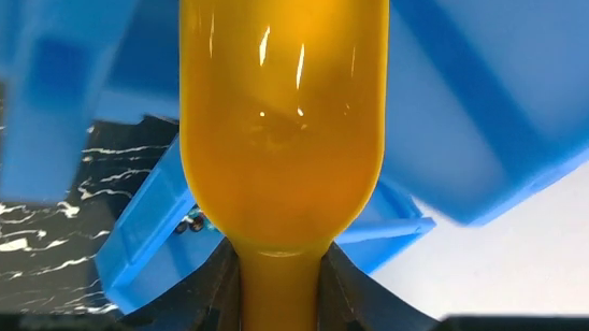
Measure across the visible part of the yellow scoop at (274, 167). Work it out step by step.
Real size ≈ 5.5 cm
Opposite edges: (185, 167), (379, 167)
Size in the image = 379 − 185 = 194 px
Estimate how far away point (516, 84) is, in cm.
15.1
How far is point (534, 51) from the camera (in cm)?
14.8
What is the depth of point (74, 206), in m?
0.298
